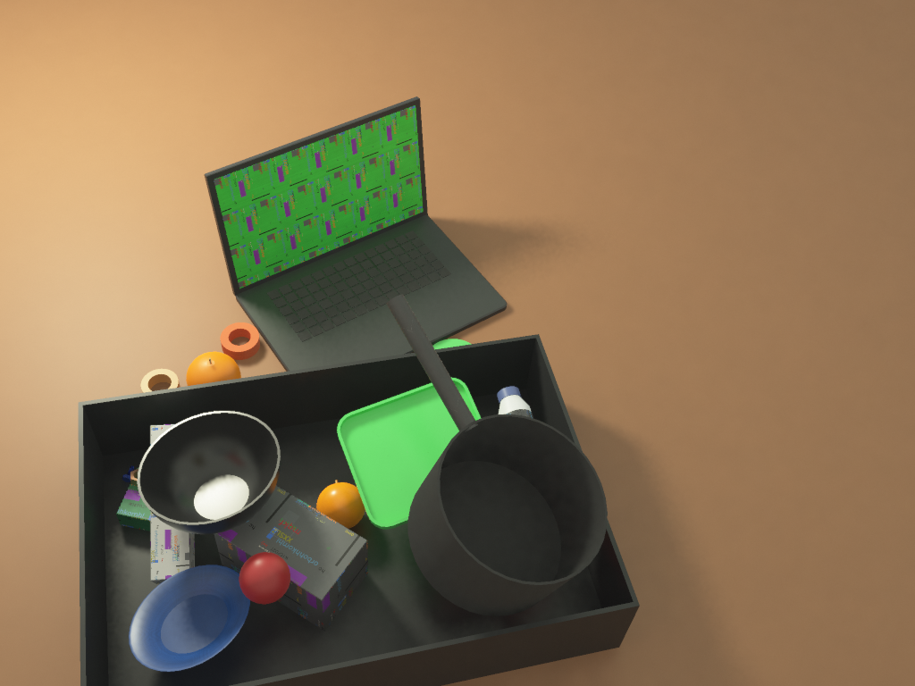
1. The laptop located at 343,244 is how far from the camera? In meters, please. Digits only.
1.58
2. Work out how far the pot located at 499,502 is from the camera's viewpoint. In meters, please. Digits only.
1.20
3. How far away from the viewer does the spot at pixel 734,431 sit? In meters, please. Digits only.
1.42
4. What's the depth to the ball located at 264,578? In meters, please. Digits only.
1.09
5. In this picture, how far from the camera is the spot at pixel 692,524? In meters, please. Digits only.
1.32
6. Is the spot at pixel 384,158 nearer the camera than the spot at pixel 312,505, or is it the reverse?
spot at pixel 312,505
